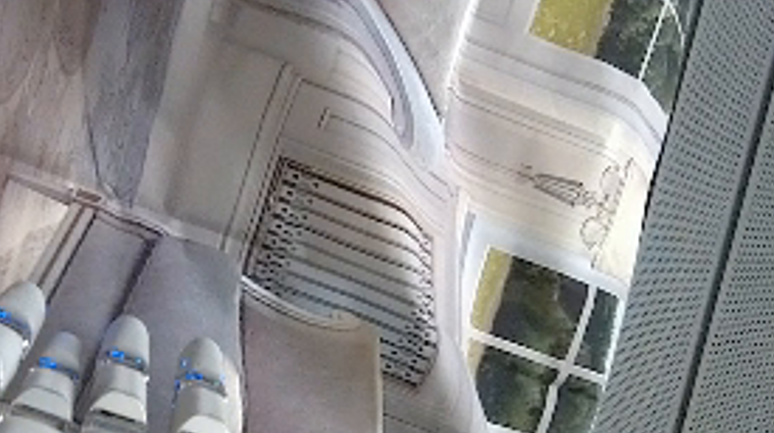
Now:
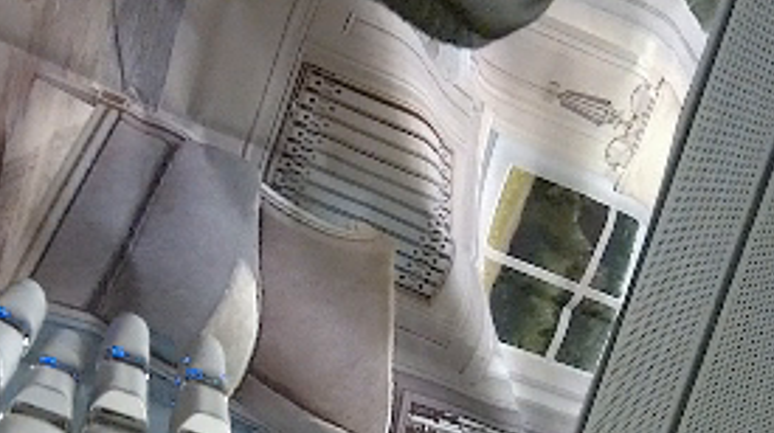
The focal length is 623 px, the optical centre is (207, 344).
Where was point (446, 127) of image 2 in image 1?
[423, 214]
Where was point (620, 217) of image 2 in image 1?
[599, 294]
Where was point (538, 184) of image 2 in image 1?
[517, 264]
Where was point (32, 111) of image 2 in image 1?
[4, 213]
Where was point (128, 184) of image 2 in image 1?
[104, 283]
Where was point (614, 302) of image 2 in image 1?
[599, 378]
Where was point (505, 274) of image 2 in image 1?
[489, 353]
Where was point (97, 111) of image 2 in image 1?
[71, 210]
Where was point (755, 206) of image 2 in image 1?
[721, 268]
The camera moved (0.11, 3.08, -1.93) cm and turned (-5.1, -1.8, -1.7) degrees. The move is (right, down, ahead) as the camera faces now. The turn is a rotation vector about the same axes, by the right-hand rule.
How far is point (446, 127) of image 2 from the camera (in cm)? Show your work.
In image 1: (423, 214)
Lens distortion: small, but non-square pixels can throw off triangulation
Depth by eye ≈ 56.6 cm
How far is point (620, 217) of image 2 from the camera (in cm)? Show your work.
In image 1: (599, 294)
Lens distortion: small, but non-square pixels can throw off triangulation
Depth by eye ≈ 67.1 cm
